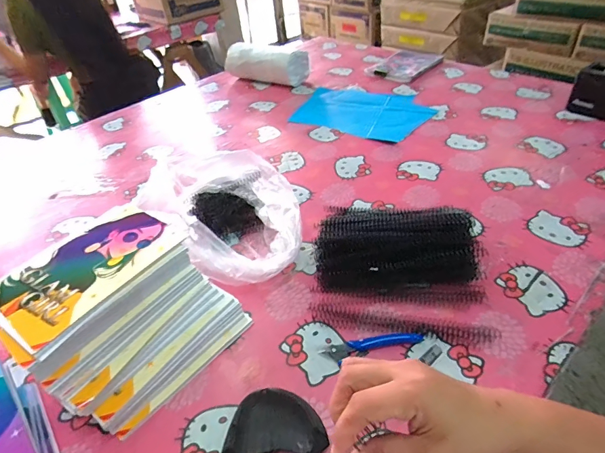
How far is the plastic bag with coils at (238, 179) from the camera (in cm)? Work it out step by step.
Edge pixels: (138, 207), (299, 207)
True span ≈ 26.9 cm
Span in pixels = 299 - 138 = 161 px
Focal length ≈ 380 px
Depth = focal length × true span / span in pixels = 380 × 26.9 / 161 = 63.5 cm
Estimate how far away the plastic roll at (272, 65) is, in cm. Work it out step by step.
Edge pixels: (226, 57), (309, 69)
True span ≈ 26.4 cm
Span in pixels = √((309 - 226)² + (69 - 57)²) = 84 px
Depth = focal length × true span / span in pixels = 380 × 26.4 / 84 = 119.4 cm
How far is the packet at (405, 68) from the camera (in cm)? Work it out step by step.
Edge pixels: (366, 71), (443, 57)
True span ≈ 24.3 cm
Span in pixels = √((443 - 366)² + (71 - 57)²) = 78 px
Depth = focal length × true span / span in pixels = 380 × 24.3 / 78 = 118.4 cm
